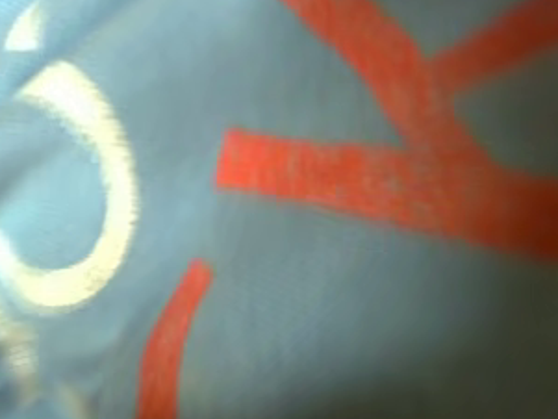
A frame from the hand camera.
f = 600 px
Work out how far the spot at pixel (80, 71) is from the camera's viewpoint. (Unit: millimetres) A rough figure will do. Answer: 142 millimetres.
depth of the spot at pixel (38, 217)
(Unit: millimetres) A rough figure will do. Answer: 155 millimetres.
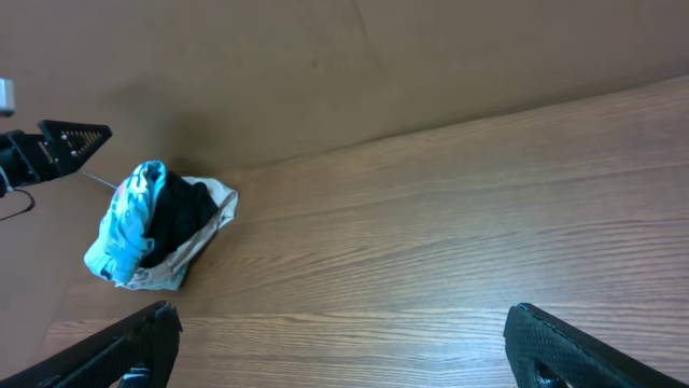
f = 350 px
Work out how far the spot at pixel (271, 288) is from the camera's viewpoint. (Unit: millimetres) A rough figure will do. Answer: 700 millimetres.
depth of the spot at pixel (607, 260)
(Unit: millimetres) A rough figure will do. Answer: 508 millimetres.
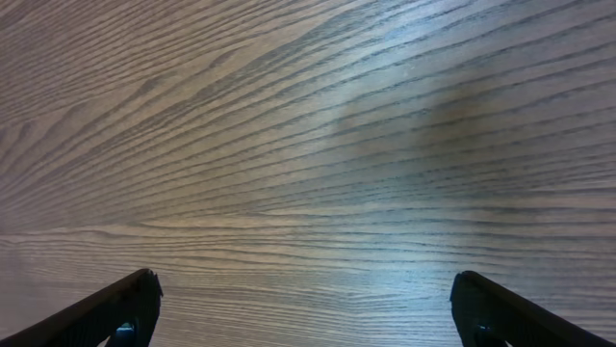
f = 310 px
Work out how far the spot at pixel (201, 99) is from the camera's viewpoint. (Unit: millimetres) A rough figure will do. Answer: 232 millimetres.
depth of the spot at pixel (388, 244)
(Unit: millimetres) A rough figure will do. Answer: 215 millimetres.
